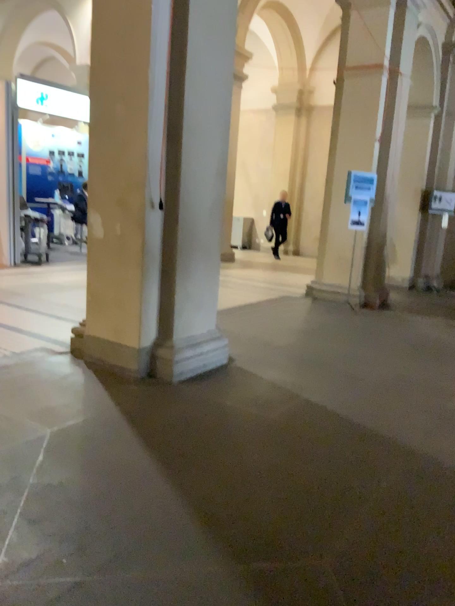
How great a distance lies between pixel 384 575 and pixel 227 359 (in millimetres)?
2482

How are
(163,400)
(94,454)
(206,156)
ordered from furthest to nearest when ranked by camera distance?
1. (206,156)
2. (163,400)
3. (94,454)

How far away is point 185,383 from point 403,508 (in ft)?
5.87

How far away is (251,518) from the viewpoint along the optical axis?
6.84 ft

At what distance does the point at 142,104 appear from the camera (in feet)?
11.1

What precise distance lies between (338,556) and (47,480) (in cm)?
128

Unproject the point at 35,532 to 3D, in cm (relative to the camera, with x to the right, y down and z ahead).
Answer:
(-73, 87, 191)

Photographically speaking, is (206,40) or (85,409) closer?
(85,409)

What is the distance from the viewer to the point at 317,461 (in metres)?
2.60

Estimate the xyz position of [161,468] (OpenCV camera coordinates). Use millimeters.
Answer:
(-321, 800, 2420)

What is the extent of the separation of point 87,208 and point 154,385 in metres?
1.39

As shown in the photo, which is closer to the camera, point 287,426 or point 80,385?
point 287,426

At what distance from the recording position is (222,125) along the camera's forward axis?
144 inches

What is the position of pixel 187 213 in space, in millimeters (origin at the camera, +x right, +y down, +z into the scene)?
(-296, -633, 3639)

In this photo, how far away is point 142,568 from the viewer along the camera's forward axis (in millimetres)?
1753

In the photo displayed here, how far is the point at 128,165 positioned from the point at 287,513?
2.45m

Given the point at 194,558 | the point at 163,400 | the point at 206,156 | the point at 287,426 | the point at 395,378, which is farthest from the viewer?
the point at 395,378

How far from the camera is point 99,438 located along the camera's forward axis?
2.69 m

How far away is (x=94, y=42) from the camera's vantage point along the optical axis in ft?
11.4

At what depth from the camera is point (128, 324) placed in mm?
3607

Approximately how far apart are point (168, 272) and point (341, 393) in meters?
1.50

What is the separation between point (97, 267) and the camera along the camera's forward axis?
3.76m
